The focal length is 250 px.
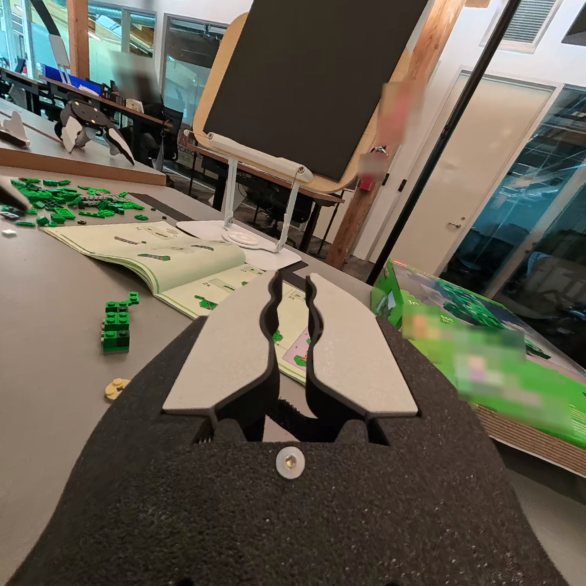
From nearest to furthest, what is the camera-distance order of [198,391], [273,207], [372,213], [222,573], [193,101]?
[222,573] → [198,391] → [273,207] → [372,213] → [193,101]

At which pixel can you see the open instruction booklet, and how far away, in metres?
(158, 253), 0.301 metres

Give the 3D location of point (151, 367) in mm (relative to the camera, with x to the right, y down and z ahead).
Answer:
(-42, 22, 73)

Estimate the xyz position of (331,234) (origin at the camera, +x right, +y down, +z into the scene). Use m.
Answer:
(0.618, -0.940, 3.934)

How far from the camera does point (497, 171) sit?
2.85 meters

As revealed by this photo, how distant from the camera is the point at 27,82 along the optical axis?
2882 mm

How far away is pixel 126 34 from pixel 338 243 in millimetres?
6131

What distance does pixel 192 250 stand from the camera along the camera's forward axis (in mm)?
337

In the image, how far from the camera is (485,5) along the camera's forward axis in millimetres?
2464

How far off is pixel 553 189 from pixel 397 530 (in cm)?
416.3

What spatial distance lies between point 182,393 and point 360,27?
534 millimetres

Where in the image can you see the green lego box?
(475, 349)

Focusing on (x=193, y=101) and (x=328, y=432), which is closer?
(x=328, y=432)

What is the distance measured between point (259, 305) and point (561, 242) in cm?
407.0

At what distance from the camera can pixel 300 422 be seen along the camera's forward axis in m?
0.19

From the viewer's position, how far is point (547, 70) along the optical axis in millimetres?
2470

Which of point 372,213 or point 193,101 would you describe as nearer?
point 372,213

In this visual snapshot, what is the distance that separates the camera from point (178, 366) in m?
0.07

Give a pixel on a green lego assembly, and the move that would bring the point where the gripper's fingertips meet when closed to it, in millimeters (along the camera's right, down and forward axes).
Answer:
(117,326), offset (-139, 36, 51)

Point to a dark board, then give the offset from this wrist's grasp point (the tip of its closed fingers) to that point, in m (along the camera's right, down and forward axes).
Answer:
(311, 79), offset (0.029, -0.328, 0.246)

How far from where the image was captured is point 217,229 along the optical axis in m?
0.52
